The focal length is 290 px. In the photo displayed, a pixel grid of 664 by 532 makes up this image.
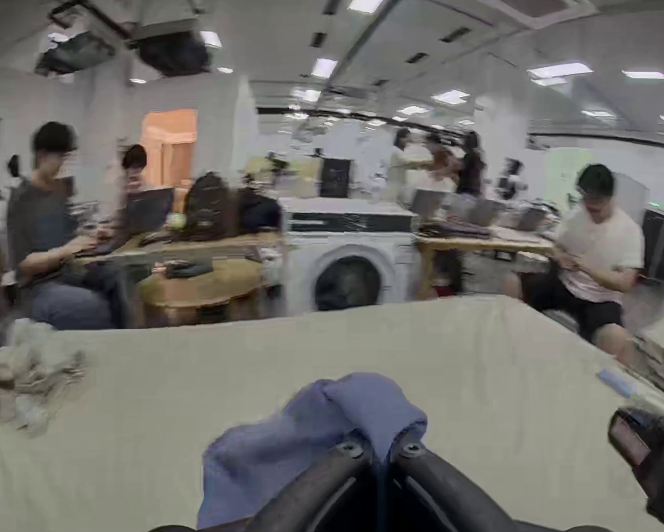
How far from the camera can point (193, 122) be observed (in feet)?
16.692

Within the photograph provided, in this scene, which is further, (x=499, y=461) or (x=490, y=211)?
(x=490, y=211)

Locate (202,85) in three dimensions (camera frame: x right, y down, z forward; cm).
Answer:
(-262.6, -353.9, 480.6)

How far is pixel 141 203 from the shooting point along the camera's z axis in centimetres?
116.7

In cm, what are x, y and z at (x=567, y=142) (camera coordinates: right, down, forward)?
(665.8, -395.2, 628.9)

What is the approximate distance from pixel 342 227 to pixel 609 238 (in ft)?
4.226

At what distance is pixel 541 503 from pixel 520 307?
0.869 metres

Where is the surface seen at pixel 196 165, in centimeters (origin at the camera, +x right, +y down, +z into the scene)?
(-272.5, -202.9, 532.8)

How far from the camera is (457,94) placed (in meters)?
6.264

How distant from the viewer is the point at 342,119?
7340 mm

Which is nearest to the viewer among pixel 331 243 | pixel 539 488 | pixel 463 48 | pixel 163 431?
pixel 539 488

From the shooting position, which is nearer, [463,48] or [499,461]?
[499,461]

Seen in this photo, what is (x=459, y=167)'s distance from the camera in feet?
7.136

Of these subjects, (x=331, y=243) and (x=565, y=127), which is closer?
(x=331, y=243)

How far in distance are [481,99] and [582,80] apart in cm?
296.6

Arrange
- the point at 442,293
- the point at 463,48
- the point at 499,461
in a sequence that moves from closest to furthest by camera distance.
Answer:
the point at 499,461
the point at 442,293
the point at 463,48

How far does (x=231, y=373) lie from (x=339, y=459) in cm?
62.5

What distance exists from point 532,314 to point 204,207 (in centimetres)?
136.6

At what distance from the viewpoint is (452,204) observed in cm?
215.6

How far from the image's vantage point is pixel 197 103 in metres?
4.897

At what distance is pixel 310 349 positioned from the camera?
2.406 ft

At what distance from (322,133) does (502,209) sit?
6510 mm

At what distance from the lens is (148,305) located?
1.296m
